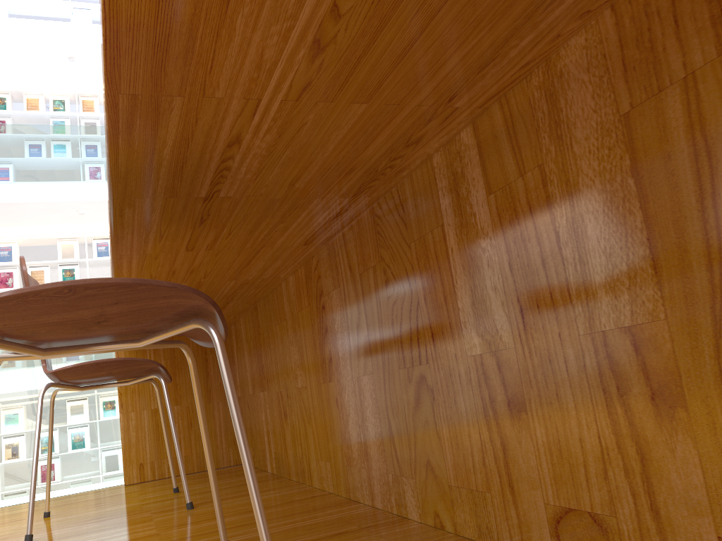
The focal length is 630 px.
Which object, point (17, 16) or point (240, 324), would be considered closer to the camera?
point (240, 324)

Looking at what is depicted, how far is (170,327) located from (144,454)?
178cm

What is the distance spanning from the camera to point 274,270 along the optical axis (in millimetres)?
1591

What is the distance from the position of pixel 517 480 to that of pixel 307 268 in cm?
88

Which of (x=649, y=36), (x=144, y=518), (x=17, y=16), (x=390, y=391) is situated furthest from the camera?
(x=17, y=16)

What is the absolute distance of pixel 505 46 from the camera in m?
0.64

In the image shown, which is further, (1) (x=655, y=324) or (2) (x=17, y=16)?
(2) (x=17, y=16)

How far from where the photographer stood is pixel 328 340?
1432 millimetres

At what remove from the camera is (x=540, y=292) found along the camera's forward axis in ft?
2.36

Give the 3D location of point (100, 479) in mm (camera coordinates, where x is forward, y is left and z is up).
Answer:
(2362, 984, -790)

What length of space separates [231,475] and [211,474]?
4.02ft

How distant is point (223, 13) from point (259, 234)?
0.73 metres

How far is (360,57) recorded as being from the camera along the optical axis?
0.62 meters

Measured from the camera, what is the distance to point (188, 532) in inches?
49.5

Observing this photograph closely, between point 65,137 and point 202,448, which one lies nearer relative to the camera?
point 202,448

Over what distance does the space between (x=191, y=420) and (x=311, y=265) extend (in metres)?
1.26

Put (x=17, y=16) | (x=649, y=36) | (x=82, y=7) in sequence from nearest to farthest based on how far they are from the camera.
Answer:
(x=649, y=36) → (x=82, y=7) → (x=17, y=16)

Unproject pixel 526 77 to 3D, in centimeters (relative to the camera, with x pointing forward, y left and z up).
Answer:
(72, -19, 22)

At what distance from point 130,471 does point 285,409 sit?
89cm

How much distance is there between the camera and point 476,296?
0.84 meters

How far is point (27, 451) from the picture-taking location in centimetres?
228

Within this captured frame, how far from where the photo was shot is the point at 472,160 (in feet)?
2.74

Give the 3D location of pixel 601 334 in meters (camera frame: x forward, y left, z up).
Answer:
(0.64, -0.24, -0.07)
